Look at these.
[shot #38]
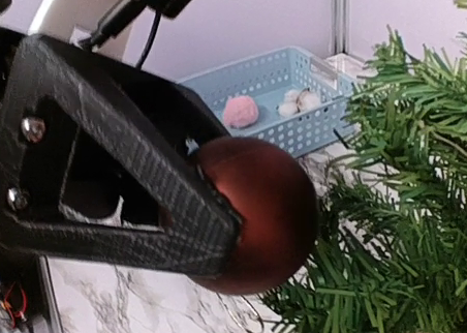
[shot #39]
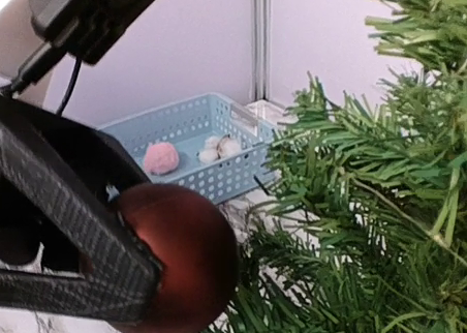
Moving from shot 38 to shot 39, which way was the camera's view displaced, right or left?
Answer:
Right.
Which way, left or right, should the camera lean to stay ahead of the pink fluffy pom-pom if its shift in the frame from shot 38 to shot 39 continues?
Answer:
Left.
